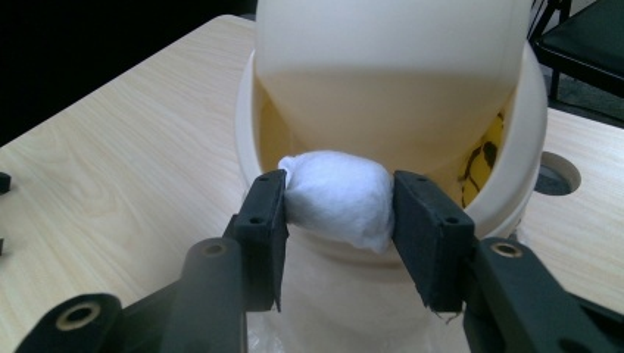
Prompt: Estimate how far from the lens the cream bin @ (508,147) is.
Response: Maybe 10.7 cm.

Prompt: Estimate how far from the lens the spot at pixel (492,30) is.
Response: Maybe 9.5 cm.

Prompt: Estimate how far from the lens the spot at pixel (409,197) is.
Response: Maybe 8.8 cm.

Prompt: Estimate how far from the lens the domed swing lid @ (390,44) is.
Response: Maybe 10.1 cm.

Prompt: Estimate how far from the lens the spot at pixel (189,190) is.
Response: Maybe 32.4 cm.

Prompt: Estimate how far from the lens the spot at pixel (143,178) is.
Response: Maybe 34.3 cm.

